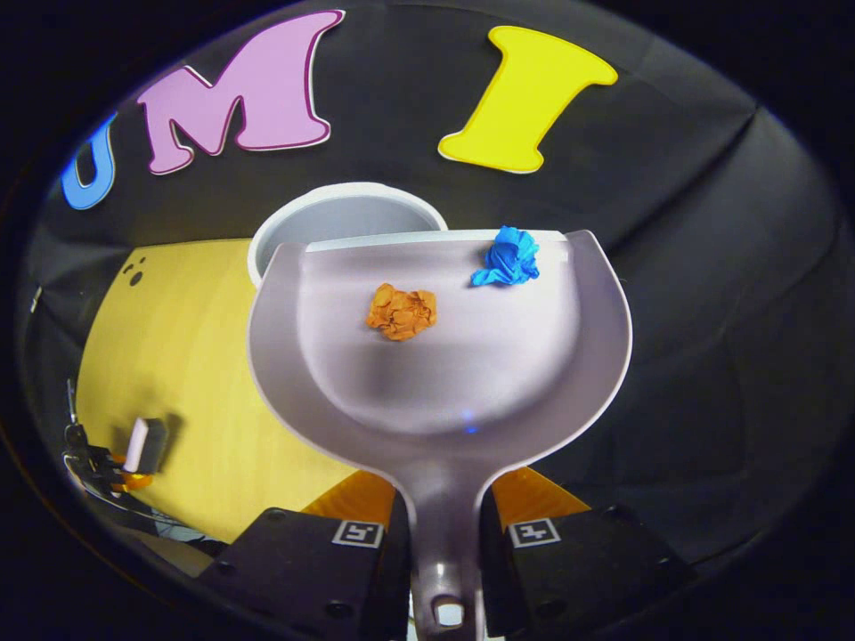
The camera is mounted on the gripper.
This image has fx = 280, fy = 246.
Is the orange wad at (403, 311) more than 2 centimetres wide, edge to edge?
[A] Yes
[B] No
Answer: A
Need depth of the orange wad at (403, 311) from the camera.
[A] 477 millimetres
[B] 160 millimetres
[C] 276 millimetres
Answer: B
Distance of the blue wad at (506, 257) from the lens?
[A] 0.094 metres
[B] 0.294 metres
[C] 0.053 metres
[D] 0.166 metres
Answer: D
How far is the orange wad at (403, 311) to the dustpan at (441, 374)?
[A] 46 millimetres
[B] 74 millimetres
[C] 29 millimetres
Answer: A
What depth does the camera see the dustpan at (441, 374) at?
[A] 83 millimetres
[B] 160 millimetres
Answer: B
